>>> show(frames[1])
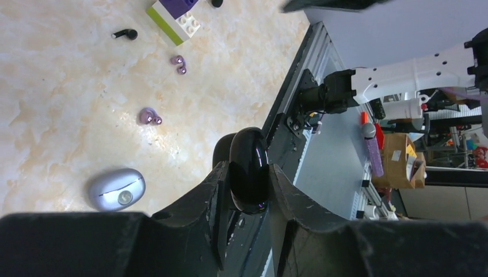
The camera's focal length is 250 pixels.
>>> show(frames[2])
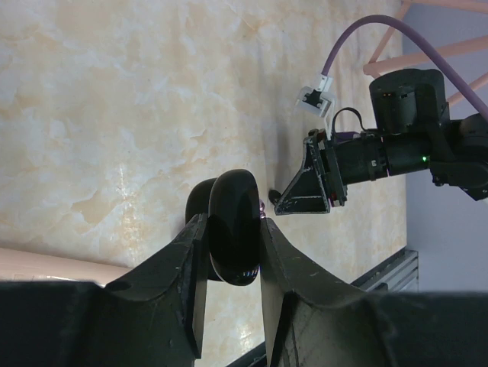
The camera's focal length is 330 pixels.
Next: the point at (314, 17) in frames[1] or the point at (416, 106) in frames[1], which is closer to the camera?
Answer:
The point at (314, 17) in frames[1].
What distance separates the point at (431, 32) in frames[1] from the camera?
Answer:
68.4 centimeters.
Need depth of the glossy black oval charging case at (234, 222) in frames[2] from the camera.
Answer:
13.8 centimeters.
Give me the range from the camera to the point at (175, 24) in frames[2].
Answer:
36.9 centimeters.
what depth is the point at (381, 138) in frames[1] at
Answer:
101.3 centimeters.
